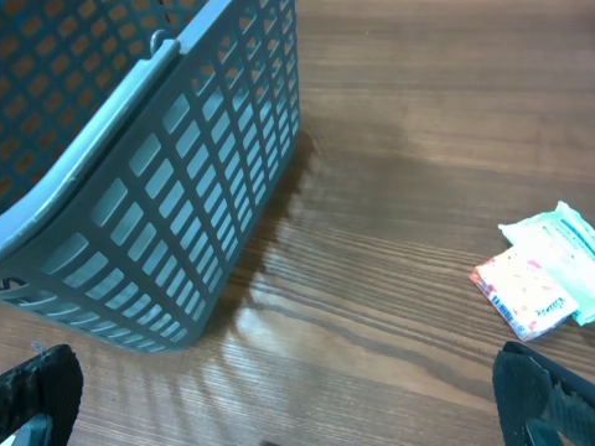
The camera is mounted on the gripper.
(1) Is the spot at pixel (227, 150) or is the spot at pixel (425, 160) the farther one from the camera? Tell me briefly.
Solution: The farther one is the spot at pixel (425, 160).
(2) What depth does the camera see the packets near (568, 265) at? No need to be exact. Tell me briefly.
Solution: Close to 366 millimetres.
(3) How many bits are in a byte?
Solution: Eight bits
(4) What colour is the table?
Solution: Brown
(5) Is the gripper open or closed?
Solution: Open
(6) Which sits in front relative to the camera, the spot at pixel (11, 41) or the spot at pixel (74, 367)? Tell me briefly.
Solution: That's the spot at pixel (74, 367).
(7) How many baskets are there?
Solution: One
